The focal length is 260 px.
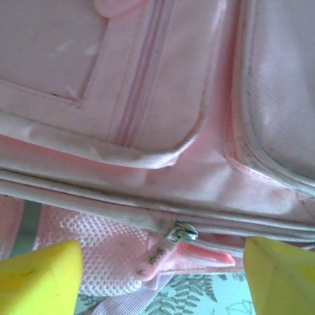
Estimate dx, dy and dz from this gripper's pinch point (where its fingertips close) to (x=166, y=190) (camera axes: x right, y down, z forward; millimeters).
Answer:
(3, -17, 44)

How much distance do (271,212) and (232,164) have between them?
0.044 meters

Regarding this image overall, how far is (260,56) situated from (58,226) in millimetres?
140

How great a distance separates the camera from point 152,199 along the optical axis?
0.135m

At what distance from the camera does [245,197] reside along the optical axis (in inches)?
5.90

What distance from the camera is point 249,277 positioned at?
90 mm

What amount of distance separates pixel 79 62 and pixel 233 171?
0.330ft

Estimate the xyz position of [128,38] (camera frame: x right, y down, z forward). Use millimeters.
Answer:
(-14, -60, 127)

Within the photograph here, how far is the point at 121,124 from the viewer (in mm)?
121

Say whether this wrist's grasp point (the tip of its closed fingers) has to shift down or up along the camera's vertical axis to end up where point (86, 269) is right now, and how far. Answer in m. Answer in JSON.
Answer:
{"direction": "down", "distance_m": 0.027}

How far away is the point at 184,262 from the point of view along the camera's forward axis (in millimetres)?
152

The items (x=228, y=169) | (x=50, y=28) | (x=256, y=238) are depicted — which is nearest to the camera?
(x=256, y=238)

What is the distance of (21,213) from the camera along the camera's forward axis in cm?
13.7

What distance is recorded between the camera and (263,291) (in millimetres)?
78

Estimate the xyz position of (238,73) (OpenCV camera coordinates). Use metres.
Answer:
(0.042, -0.044, 0.132)

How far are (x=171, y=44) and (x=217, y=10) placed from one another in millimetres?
31

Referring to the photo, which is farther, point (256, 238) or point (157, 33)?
point (157, 33)

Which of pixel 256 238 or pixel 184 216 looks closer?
pixel 256 238

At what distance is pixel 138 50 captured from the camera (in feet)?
0.418

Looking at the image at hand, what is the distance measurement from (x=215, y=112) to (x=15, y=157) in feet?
0.335

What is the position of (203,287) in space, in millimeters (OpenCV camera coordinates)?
(38, 107, 208)

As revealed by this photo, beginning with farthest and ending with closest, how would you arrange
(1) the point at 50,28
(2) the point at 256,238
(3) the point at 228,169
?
1. (3) the point at 228,169
2. (1) the point at 50,28
3. (2) the point at 256,238

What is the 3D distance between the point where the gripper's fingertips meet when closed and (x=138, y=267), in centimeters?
5.5

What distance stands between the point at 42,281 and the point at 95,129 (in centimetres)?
7.0

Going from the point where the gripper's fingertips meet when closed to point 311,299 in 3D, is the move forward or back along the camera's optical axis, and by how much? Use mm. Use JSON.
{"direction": "back", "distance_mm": 39}

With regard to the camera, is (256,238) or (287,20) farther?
(287,20)

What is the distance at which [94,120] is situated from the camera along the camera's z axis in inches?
4.74
